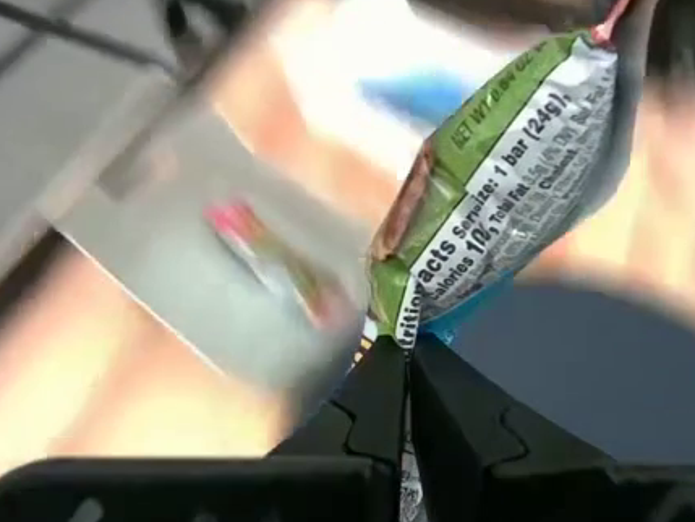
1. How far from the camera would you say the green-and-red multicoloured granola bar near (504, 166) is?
0.095 m
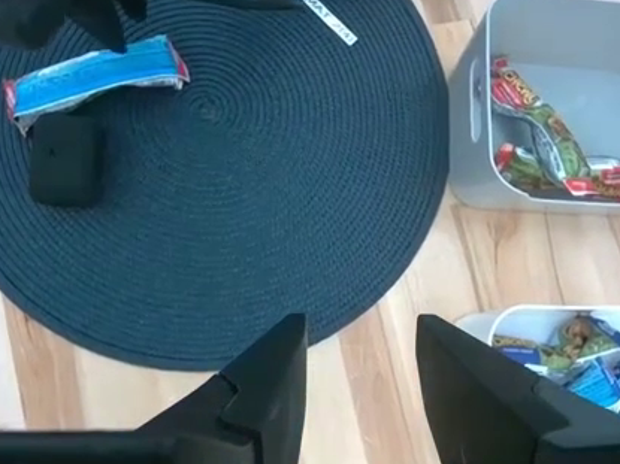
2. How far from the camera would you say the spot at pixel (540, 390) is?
0.067 m
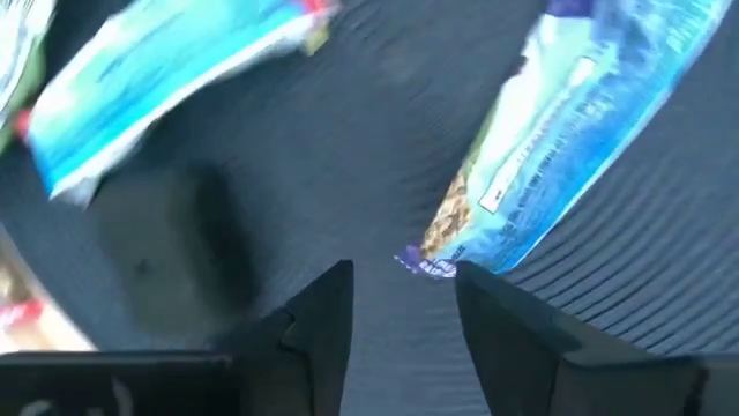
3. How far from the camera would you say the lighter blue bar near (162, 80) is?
0.111 m
